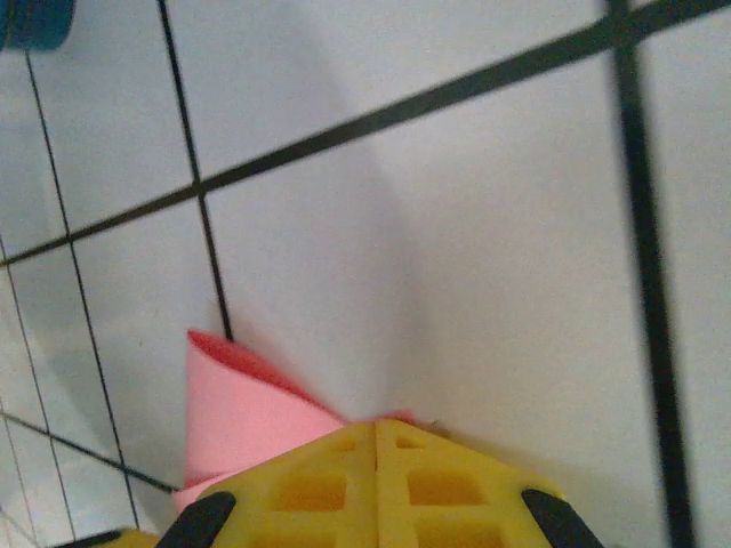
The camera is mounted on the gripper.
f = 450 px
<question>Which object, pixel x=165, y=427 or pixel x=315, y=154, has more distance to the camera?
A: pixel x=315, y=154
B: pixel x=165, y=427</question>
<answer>B</answer>
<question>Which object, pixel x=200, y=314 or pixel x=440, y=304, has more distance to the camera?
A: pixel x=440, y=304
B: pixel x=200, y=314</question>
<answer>B</answer>
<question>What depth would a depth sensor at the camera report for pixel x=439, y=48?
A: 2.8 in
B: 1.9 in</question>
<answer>A</answer>
